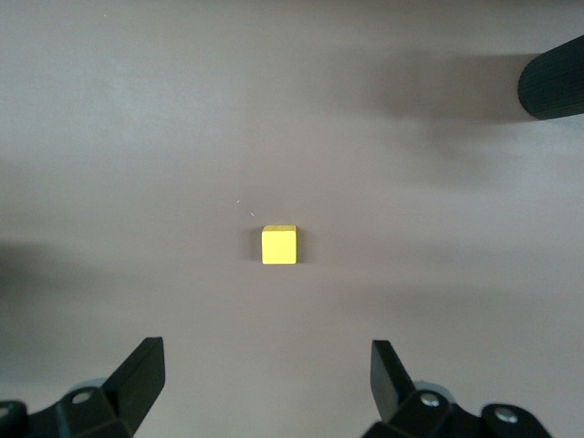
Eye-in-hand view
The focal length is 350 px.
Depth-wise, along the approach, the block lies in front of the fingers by 35 centimeters.
